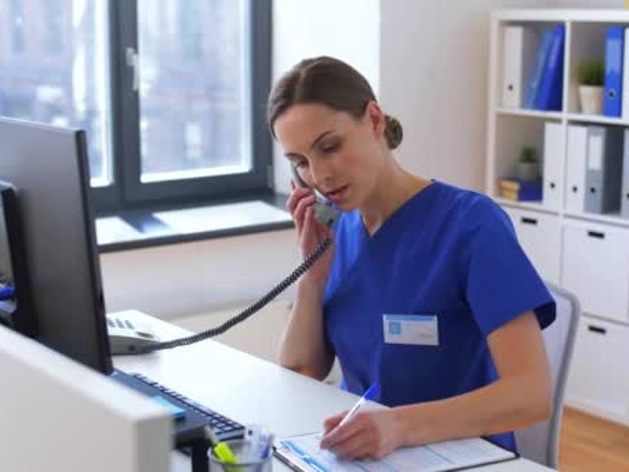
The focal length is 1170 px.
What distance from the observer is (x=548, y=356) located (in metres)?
2.10

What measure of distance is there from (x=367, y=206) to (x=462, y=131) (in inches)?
89.1

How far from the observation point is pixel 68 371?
1.04 meters

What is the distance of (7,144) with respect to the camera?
1.67 meters

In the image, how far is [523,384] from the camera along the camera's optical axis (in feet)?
6.17

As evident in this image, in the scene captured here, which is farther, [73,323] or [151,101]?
[151,101]

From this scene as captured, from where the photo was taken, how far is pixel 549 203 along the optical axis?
13.8 feet

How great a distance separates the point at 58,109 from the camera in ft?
12.8

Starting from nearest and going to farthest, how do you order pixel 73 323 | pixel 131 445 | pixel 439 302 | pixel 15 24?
pixel 131 445 < pixel 73 323 < pixel 439 302 < pixel 15 24

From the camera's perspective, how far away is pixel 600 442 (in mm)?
3868

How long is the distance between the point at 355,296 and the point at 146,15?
2.14 meters

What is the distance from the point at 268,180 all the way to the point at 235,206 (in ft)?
0.83

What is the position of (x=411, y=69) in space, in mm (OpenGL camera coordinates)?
(345, 590, -4171)

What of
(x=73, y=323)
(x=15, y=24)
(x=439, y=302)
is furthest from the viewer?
(x=15, y=24)

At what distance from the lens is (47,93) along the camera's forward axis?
12.6 feet

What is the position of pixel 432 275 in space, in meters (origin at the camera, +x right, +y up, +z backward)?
(0.21, -0.07, -2.07)

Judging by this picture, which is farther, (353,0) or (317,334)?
(353,0)

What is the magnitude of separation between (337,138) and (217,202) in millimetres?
2297

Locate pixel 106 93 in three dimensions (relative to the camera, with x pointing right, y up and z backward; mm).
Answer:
(-710, 488, -3999)

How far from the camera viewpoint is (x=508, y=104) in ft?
14.1

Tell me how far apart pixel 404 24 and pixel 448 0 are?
0.23 m

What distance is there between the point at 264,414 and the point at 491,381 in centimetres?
41

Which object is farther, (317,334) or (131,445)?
(317,334)
